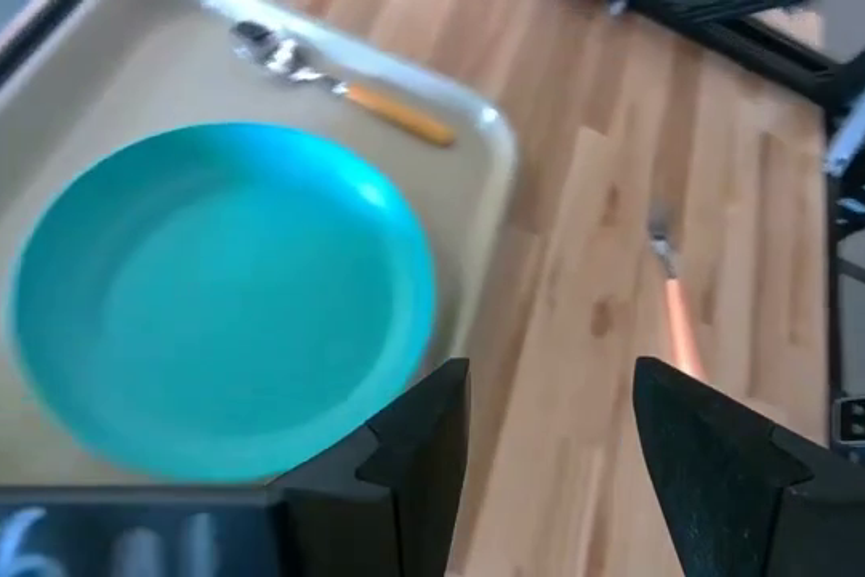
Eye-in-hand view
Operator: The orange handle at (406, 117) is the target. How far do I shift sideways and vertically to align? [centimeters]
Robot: left: 10.5 centimeters / up: 4.5 centimeters
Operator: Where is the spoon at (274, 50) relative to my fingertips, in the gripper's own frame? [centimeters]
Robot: left: 20.8 centimeters / up: 9.9 centimeters / forward: 37.3 centimeters
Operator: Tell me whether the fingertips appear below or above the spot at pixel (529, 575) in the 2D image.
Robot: above
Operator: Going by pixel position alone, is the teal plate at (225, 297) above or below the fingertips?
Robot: above
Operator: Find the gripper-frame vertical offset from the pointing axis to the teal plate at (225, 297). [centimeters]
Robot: down: 7.1 centimeters
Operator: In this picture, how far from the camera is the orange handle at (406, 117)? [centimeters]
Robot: 46.0 centimeters
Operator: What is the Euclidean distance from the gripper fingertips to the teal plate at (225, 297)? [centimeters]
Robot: 32.9 centimeters
